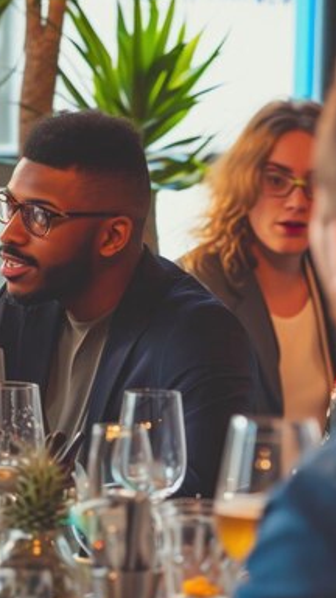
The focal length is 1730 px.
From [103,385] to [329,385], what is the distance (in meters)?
1.40

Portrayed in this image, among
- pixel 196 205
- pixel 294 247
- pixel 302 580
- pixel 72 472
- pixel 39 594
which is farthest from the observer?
pixel 196 205

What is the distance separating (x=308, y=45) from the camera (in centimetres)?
630

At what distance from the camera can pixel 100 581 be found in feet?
7.18

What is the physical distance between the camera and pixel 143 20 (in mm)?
5753

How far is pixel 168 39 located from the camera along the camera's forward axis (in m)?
5.73

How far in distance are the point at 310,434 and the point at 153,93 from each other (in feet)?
11.6

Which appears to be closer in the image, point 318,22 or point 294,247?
point 294,247

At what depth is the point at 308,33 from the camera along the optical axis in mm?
6295

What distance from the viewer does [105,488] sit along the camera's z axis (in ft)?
7.61

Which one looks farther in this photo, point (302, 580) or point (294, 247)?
point (294, 247)

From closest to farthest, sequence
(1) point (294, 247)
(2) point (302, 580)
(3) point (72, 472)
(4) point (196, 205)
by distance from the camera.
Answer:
(2) point (302, 580), (3) point (72, 472), (1) point (294, 247), (4) point (196, 205)

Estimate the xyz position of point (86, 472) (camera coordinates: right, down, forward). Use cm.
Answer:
(-12, 25, 245)

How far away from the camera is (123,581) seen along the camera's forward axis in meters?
2.18

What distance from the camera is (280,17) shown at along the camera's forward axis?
6.22m

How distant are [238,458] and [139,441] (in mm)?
529

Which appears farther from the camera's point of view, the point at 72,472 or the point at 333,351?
the point at 333,351

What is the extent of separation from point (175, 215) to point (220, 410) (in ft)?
9.58

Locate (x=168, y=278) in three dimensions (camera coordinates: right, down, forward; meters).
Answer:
(0.00, -0.04, 3.50)

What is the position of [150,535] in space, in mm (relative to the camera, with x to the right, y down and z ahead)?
(-23, 300, 2200)

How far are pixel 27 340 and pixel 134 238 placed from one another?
304mm

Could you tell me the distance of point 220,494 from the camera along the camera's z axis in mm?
1893

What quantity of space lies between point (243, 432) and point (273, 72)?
4514 mm
